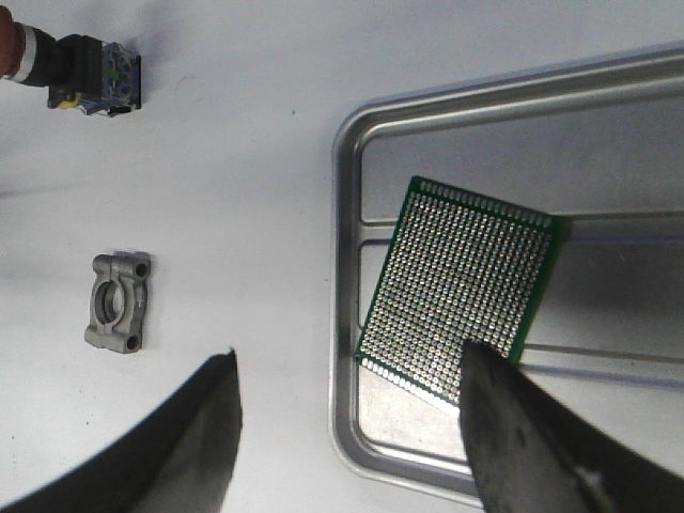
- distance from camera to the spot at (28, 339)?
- About 36.9 centimeters.
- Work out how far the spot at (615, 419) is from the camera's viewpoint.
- About 16.8 centimeters.
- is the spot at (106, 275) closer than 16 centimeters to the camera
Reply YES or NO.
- NO.
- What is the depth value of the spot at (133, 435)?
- About 8.1 centimeters.
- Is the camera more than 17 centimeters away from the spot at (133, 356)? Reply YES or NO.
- YES.
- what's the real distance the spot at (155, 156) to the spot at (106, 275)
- About 7.4 centimeters.
